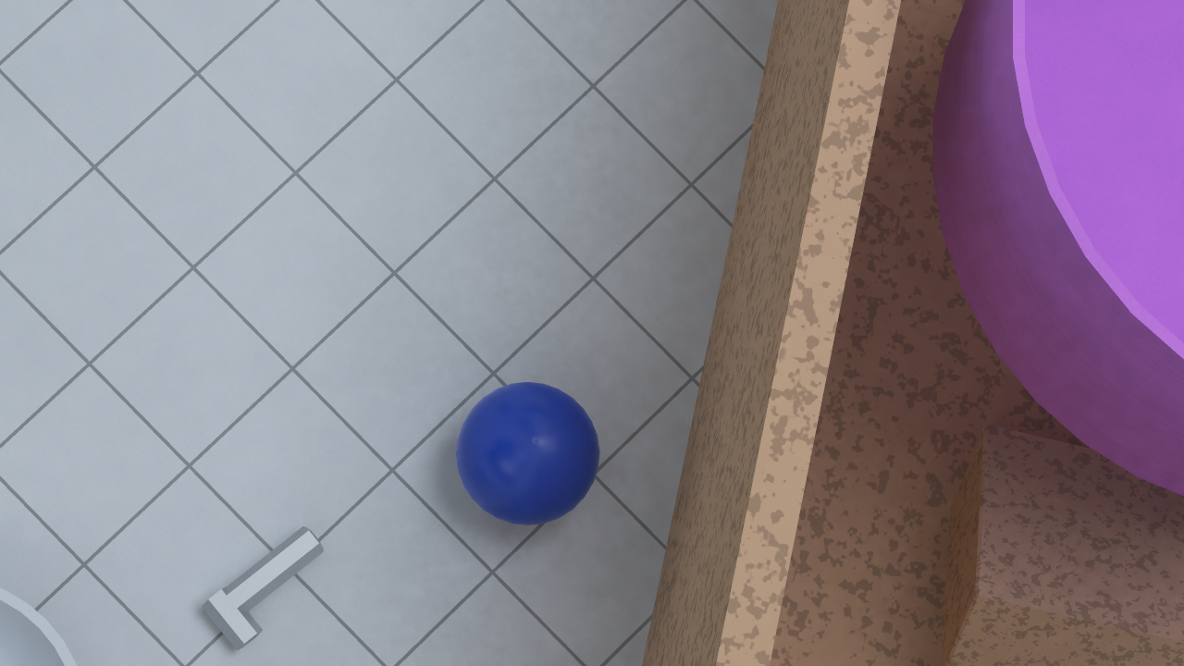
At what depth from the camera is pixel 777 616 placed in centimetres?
100.0

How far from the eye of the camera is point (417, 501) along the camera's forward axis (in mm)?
1168

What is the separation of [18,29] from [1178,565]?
0.360m

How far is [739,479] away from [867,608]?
15.1cm

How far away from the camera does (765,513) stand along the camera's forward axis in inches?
39.57

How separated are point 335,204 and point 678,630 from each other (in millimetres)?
174

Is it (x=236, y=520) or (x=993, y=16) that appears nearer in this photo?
(x=993, y=16)

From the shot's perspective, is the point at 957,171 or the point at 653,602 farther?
the point at 653,602

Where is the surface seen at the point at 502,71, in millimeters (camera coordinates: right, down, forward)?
(-26, -75, 1197)

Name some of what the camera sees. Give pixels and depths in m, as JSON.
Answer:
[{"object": "ball", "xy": [527, 453], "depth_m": 1.135}]

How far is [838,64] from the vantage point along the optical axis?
3.383 ft

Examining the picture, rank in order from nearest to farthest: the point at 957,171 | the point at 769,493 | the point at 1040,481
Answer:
the point at 769,493 < the point at 957,171 < the point at 1040,481

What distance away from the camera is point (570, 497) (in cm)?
114.4

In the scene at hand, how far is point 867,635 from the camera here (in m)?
1.173

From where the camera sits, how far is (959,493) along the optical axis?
1.173 metres

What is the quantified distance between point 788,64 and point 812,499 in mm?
127

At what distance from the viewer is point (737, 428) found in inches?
41.90

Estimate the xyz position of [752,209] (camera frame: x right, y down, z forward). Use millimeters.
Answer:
(44, -34, 1150)
